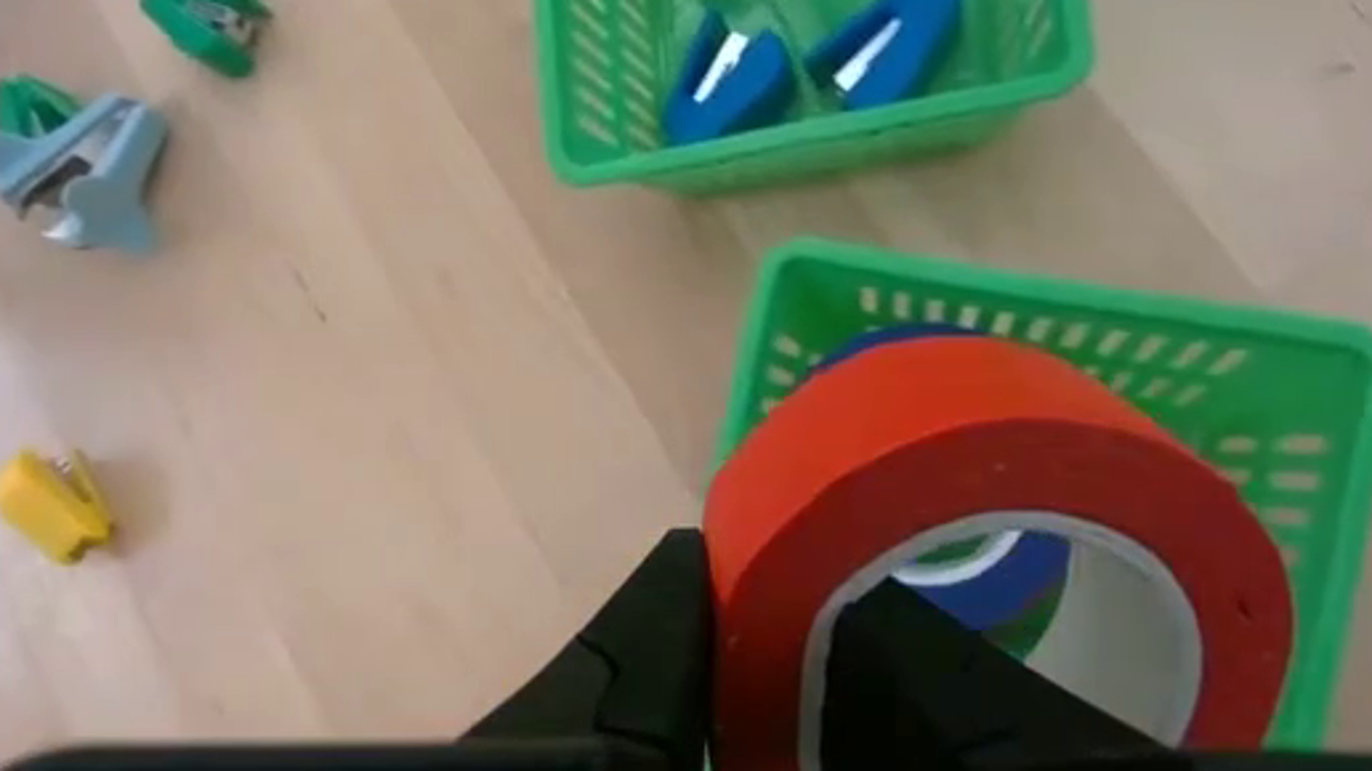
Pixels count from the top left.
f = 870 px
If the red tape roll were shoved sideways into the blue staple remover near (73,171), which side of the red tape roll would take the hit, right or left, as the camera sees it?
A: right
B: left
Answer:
B
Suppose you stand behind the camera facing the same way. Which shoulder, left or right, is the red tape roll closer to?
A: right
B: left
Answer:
A
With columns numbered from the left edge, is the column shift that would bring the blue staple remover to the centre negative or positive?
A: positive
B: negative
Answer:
A
